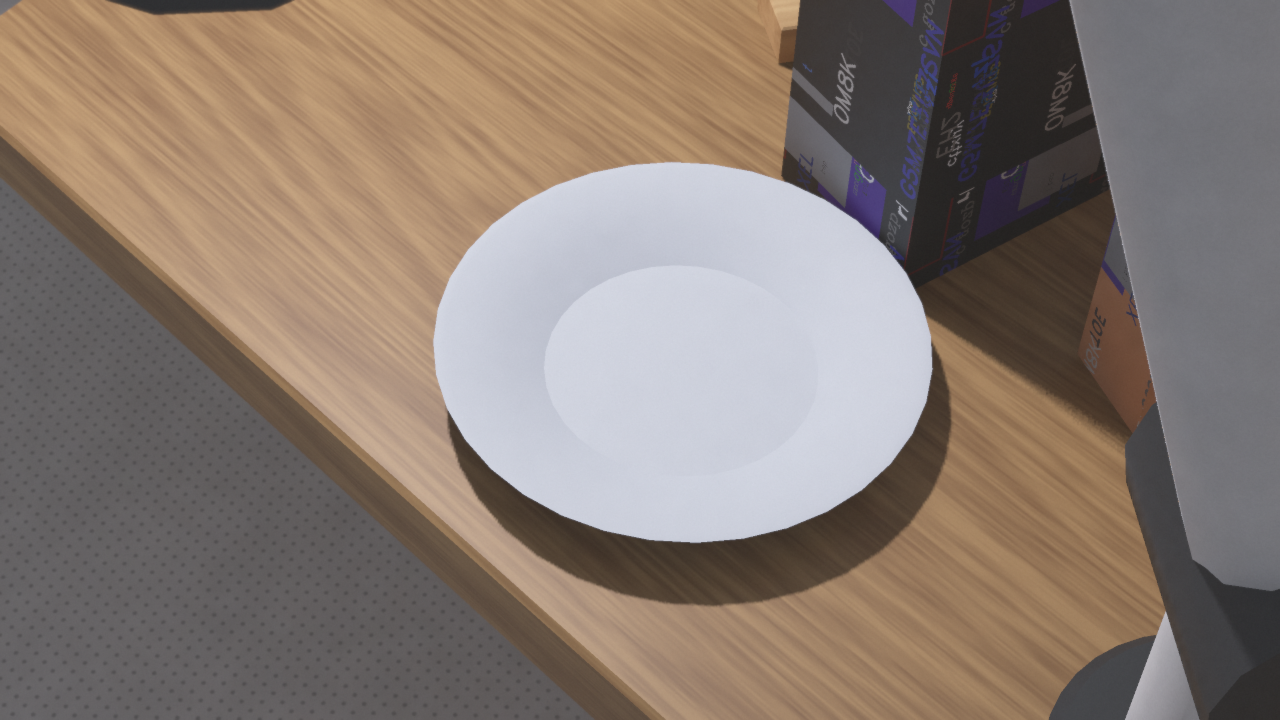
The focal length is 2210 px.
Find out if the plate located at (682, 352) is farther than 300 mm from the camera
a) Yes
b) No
a
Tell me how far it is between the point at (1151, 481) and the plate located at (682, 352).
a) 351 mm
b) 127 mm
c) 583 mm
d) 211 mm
d
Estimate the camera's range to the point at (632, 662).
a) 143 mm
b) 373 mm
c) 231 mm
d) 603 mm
d
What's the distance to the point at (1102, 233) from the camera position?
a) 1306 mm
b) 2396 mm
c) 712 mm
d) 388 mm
c
